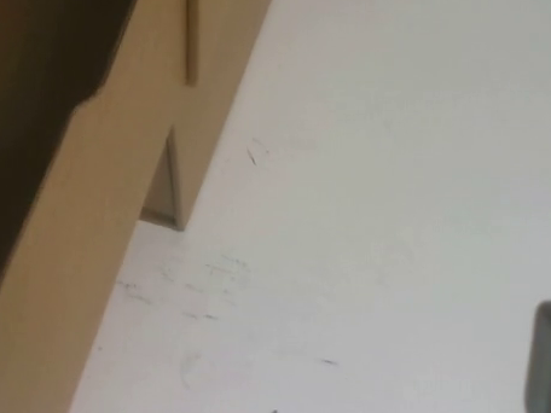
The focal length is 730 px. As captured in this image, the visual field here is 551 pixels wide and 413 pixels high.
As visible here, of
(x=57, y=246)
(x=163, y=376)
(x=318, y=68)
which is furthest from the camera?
(x=318, y=68)

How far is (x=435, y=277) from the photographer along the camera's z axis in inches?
19.39

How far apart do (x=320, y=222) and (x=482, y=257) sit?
0.378ft

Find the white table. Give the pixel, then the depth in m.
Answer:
[438,160], 0.549 m

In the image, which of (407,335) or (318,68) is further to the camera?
(318,68)

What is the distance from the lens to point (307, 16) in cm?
62.6

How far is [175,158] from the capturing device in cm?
41.5

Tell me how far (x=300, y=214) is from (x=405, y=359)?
0.413 feet

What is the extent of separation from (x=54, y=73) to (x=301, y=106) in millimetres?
193

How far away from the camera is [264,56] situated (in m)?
0.598

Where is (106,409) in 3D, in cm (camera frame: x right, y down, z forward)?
(-9.8, 11.9, 43.3)

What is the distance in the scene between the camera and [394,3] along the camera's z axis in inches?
25.29

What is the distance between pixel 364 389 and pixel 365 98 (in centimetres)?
24.0

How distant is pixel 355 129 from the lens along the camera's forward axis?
561 mm

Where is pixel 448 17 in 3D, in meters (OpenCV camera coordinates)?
(0.151, -0.165, 0.636)

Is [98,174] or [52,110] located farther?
[52,110]

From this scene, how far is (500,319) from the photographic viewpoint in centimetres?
47.7

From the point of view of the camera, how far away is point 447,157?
1.806 ft
